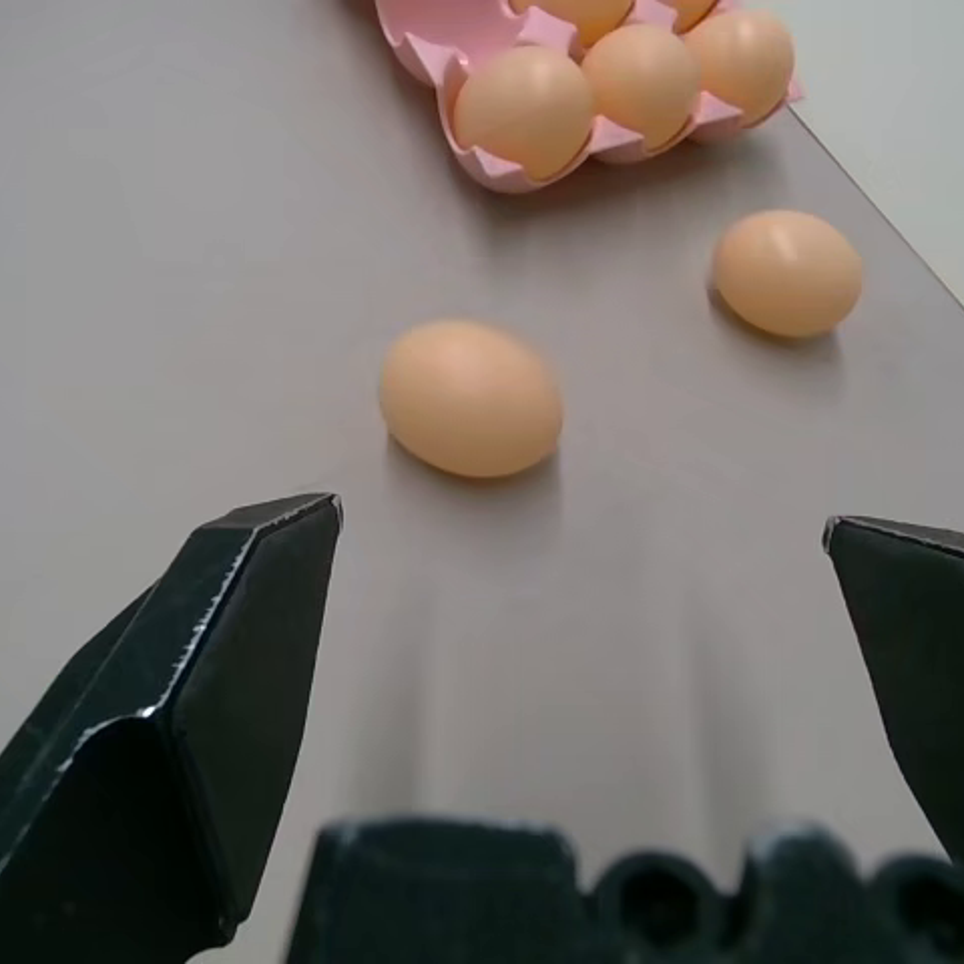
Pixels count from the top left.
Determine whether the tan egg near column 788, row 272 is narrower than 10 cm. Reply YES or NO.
YES
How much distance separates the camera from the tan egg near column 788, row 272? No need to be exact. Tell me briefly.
The depth of the tan egg near column 788, row 272 is 10 in.
